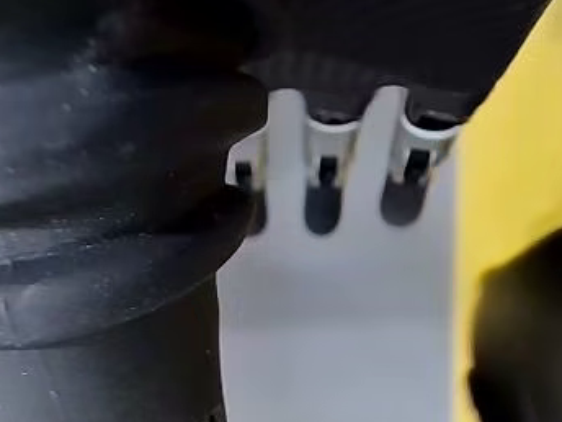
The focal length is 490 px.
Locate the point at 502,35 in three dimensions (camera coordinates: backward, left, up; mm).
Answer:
(-83, -34, 27)

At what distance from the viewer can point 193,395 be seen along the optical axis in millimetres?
80

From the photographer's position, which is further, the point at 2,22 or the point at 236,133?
the point at 236,133

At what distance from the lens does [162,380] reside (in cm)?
7.3

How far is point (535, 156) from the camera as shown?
18.6 centimetres

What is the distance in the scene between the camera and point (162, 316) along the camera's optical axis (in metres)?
0.07

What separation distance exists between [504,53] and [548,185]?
10.7 cm

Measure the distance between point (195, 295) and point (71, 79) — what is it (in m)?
0.04

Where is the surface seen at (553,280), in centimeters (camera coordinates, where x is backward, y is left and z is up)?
(-17.0, -9.2, -2.4)

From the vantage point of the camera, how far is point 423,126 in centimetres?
12.5

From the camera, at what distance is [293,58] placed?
0.274 feet

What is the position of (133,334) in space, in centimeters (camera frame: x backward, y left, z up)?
(-6.8, 2.1, -1.8)

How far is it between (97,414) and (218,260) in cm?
3.0

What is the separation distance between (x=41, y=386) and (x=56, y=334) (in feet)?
0.04

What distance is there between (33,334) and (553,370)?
0.16 meters

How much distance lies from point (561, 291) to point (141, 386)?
0.15 m

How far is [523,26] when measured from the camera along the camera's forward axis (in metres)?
0.08

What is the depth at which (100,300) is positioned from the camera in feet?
0.19

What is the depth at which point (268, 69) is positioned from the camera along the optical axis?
8.6 cm
